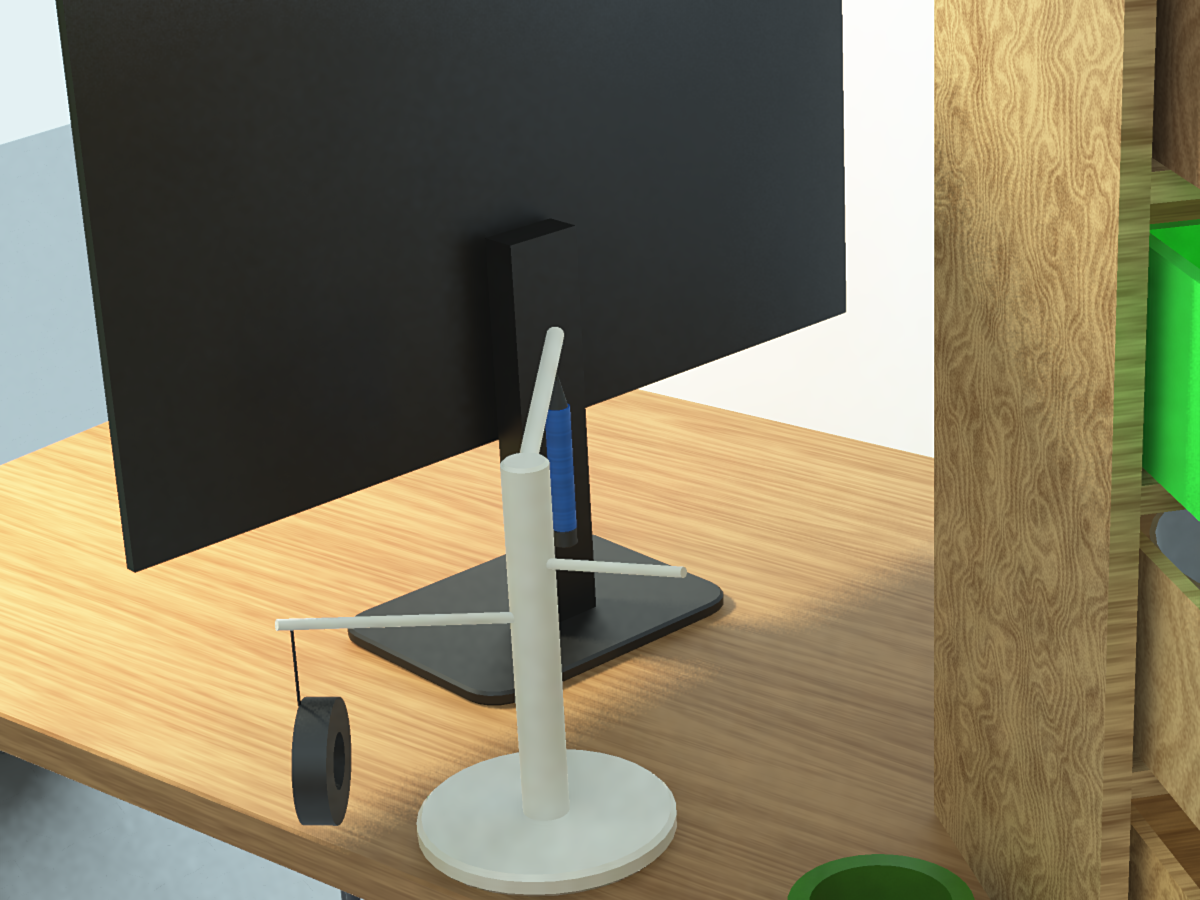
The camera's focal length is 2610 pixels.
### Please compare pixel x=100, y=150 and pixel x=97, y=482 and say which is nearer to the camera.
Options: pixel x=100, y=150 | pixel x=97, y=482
pixel x=100, y=150

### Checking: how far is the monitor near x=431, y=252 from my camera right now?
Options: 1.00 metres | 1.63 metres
1.63 metres

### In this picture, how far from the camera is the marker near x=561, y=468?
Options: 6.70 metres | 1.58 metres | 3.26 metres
1.58 metres

